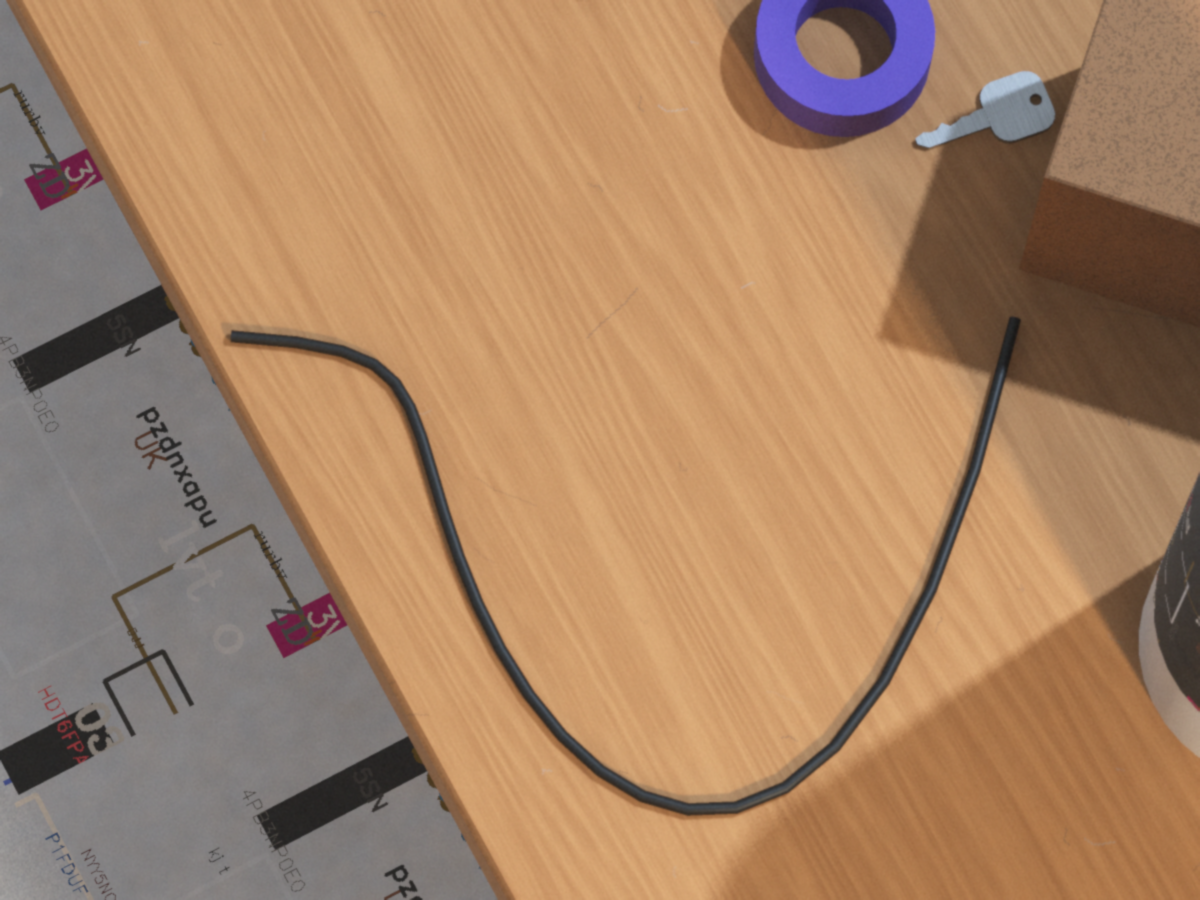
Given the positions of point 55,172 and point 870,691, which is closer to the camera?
point 870,691

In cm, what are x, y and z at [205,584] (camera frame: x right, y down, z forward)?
(-17.0, 5.8, 226.3)

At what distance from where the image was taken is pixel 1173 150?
5.157 feet

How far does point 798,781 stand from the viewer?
1597mm

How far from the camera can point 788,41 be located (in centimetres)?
165.1

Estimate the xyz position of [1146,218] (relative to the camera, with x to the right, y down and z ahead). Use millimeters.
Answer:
(163, -69, 1573)

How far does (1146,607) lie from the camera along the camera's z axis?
1.60m

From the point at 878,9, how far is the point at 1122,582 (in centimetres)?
20.0

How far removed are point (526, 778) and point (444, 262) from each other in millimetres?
168

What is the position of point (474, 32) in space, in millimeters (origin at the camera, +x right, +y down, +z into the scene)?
(-40, -133, 1671)

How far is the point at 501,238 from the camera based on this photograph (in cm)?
165.1

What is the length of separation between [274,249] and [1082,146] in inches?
10.21

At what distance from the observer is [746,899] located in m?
1.59

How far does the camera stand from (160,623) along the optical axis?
2.26m

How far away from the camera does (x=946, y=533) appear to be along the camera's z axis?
1621 mm

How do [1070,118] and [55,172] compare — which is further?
[55,172]

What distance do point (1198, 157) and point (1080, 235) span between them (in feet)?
0.17

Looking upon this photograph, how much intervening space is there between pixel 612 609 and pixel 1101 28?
23.2cm

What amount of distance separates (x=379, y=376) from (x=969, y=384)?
0.603ft

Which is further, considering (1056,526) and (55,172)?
(55,172)

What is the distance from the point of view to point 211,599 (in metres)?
2.26
